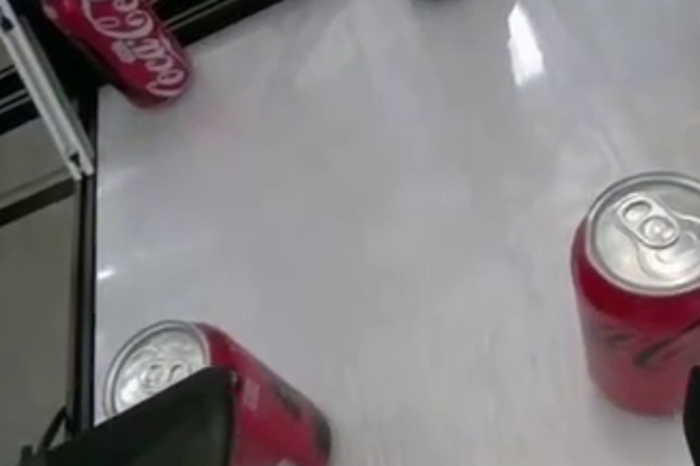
Fingertips: closer than 40 centimetres to the canned beverage at (660, 245)? Write 1 for yes and 0 for no.
1
